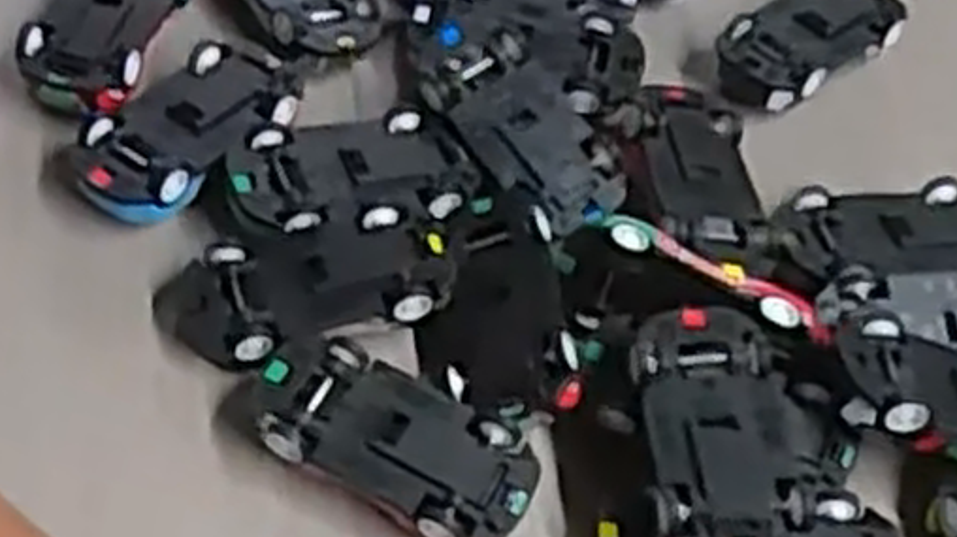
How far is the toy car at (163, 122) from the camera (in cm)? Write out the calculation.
Edge pixels: (86, 206), (277, 60)
Physical span ≈ 6.1 cm
Span in pixels = √((277 - 86)² + (206 - 60)²) = 240 px
Focal length ≈ 1480 px
Depth = focal length × physical span / span in pixels = 1480 × 6.1 / 240 = 37.6 cm
